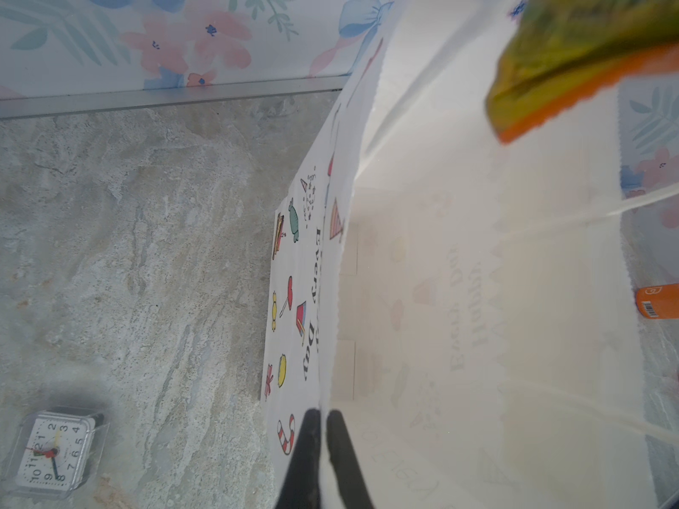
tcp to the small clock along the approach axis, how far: 4.0 in.
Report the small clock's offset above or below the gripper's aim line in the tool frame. Down by 6.2 in.
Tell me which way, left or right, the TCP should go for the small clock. Left.
